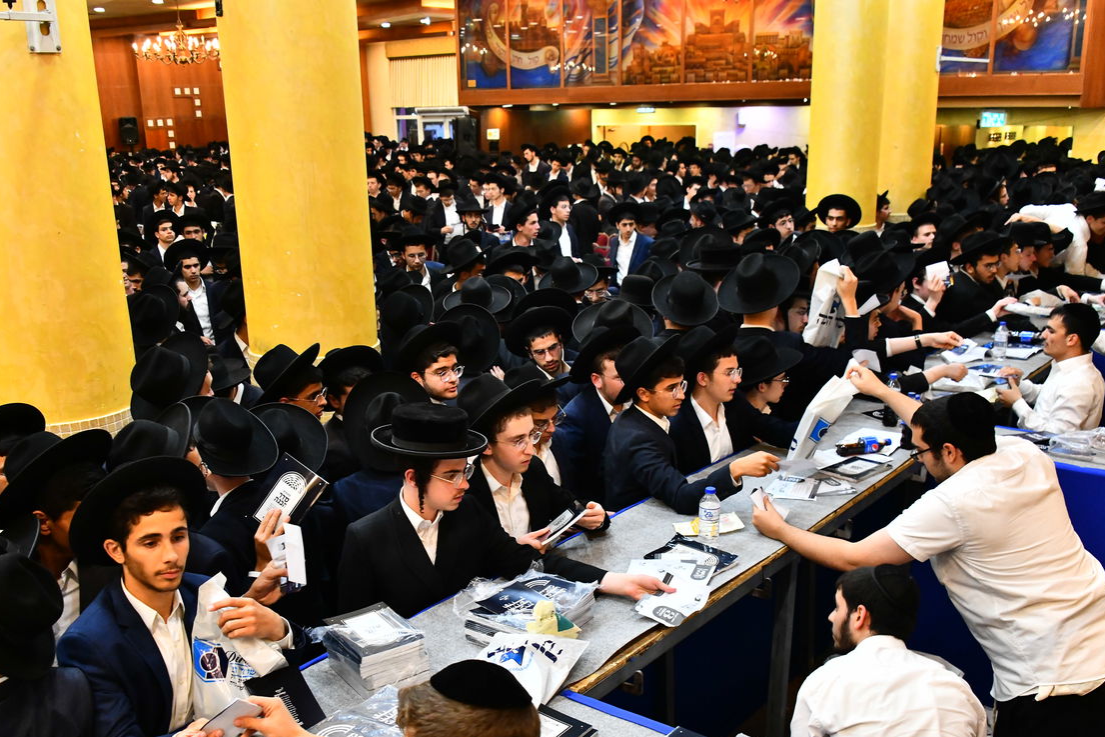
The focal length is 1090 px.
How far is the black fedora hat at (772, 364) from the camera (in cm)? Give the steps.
Endpoints: (736, 355), (802, 355)
Actual size ≈ 26.4 cm
Size in pixels = 802 - 736 = 66 px
Depth = focal length · actual size / size in pixels = 1090 · 26.4 / 66 = 436.0 cm
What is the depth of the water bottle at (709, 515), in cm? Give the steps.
Endpoints: (709, 486), (709, 537)
Actual size ≈ 15.4 cm
Size in pixels = 537 - 486 = 51 px
Depth = focal length · actual size / size in pixels = 1090 · 15.4 / 51 = 329.1 cm
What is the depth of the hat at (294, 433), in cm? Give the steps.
Endpoints: (252, 410), (326, 452)
Actual size ≈ 25.3 cm
Size in pixels = √((326 - 252)² + (452 - 410)²) = 85 px
Depth = focal length · actual size / size in pixels = 1090 · 25.3 / 85 = 324.4 cm
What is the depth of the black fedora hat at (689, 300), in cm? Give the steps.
Endpoints: (652, 300), (717, 300)
Actual size ≈ 30.1 cm
Size in pixels = 717 - 652 = 65 px
Depth = focal length · actual size / size in pixels = 1090 · 30.1 / 65 = 504.8 cm
